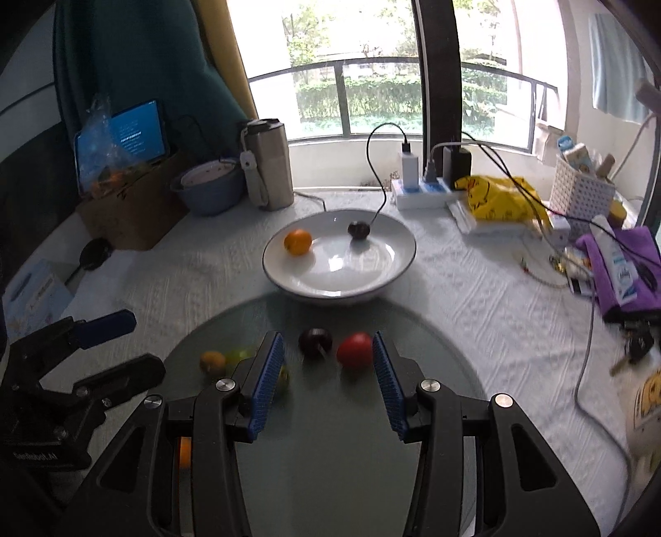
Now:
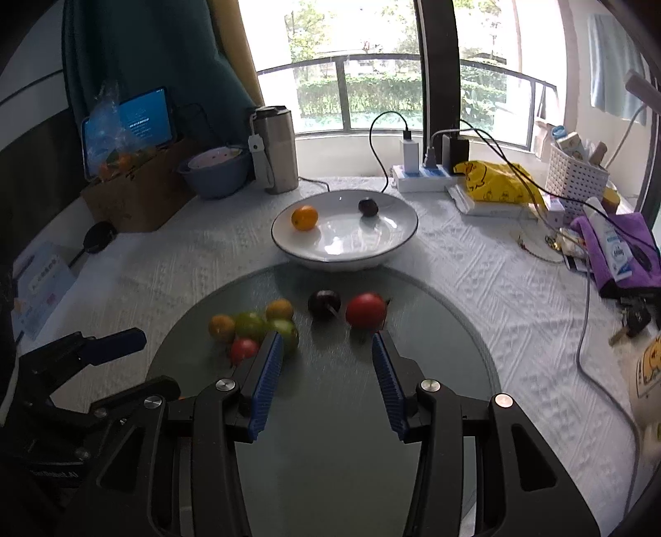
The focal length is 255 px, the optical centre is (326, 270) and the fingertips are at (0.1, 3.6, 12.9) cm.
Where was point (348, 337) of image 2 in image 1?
[340, 378]
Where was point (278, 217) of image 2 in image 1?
[270, 242]
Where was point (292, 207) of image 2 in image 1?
[285, 230]
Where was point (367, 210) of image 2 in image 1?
[363, 235]
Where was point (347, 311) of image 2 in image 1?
[338, 351]
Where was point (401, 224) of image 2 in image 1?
[398, 252]
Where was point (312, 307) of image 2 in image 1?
[303, 346]
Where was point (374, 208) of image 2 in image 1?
[370, 233]
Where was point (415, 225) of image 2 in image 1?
[413, 251]
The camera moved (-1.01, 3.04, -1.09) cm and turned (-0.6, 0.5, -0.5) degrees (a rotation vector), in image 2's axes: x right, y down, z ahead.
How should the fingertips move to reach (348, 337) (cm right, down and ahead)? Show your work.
Same point in image 1: (340, 378)
Lens distortion: too large to triangulate
Depth by eye ≈ 21.2 cm
Right of the camera = (x - centre x) × depth / focal length = (348 - 326) × 21.2 / 255 = 1.8 cm
Down from the camera = (y - centre y) × depth / focal length = (337 - 270) × 21.2 / 255 = 5.6 cm
Offset = (right, down, depth) - fingertips = (1.8, 5.6, 21.2) - (0.1, 3.6, 12.9) = (1.7, 2.0, 8.3) cm
Is that point where the fingertips would close? no
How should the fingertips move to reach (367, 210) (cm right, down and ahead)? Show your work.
Same point in image 1: (363, 235)
Lens distortion: too large to triangulate
Depth by eye ≈ 33.6 cm
Right of the camera ≈ 5.6 cm
Down from the camera ≈ -8.2 cm
Offset = (right, down, depth) - fingertips = (5.6, -8.2, 33.6) - (0.1, 3.6, 12.9) = (5.5, -11.8, 20.7) cm
Is that point where the fingertips would close? no
